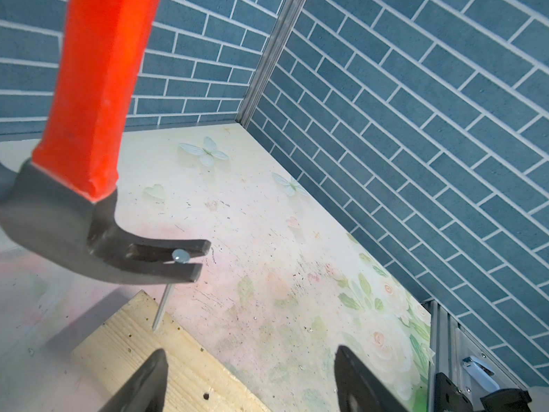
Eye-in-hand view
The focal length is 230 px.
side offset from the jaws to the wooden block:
Left by 12.5cm.
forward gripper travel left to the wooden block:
8.0cm.
